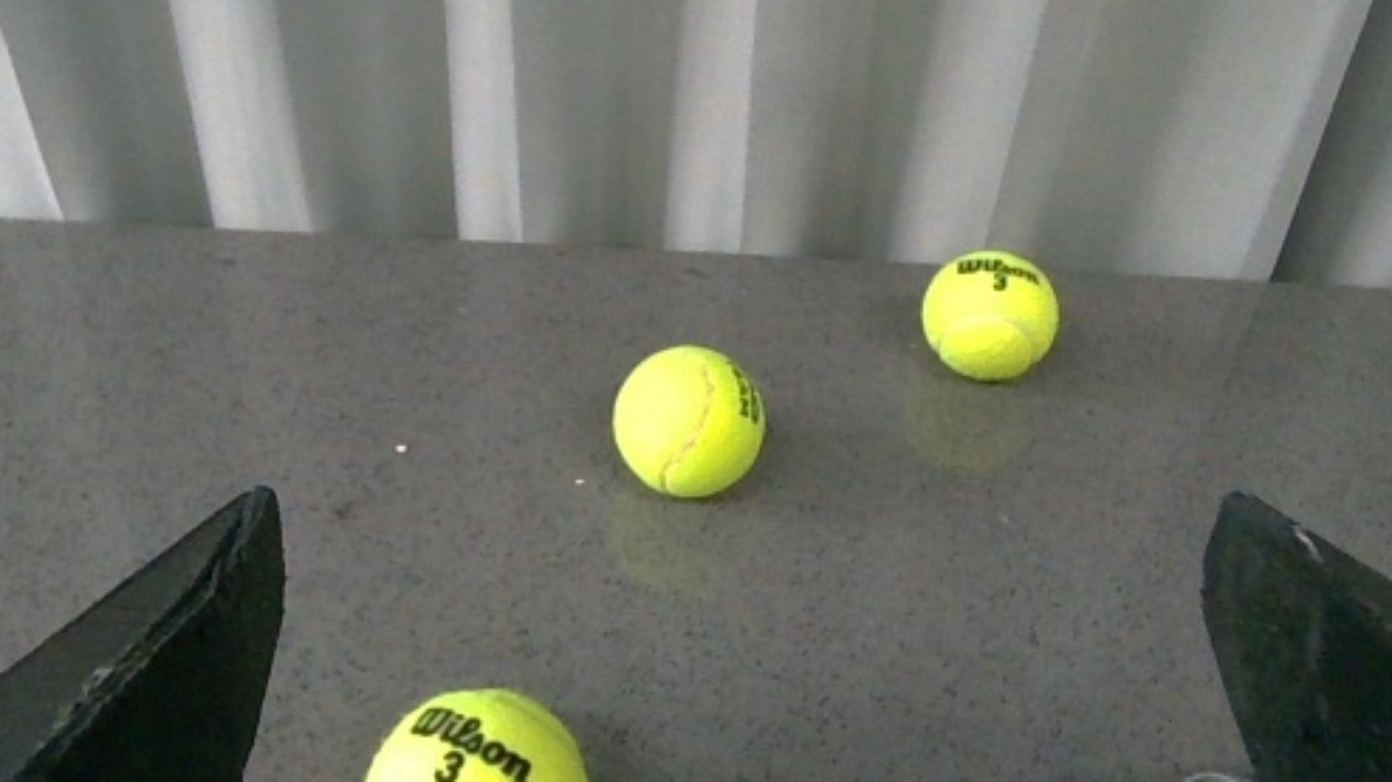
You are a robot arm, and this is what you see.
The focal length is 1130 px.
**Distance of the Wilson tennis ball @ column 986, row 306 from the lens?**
about 575 mm

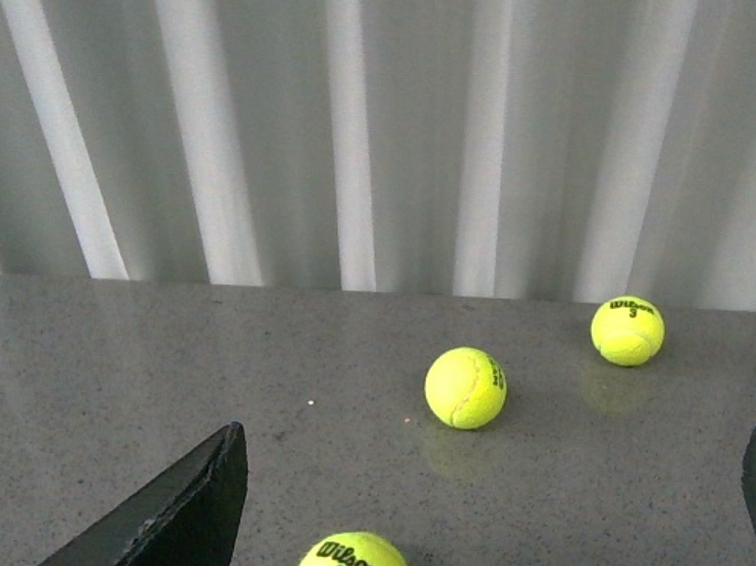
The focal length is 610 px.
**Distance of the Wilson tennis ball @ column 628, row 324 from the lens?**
about 575 mm

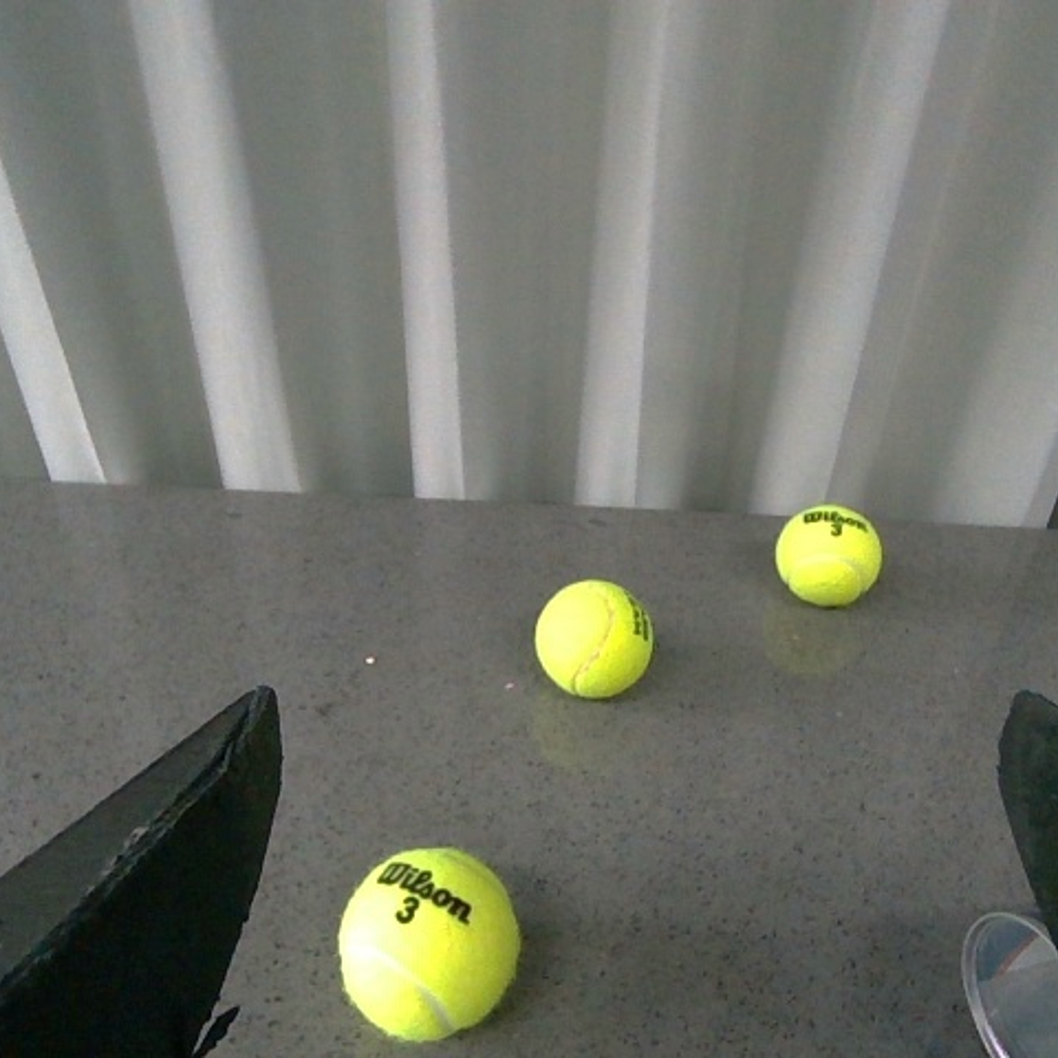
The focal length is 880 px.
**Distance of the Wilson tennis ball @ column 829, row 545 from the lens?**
about 574 mm

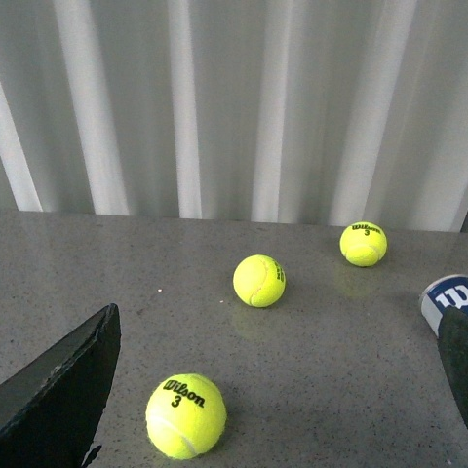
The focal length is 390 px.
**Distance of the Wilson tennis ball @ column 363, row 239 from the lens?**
about 575 mm

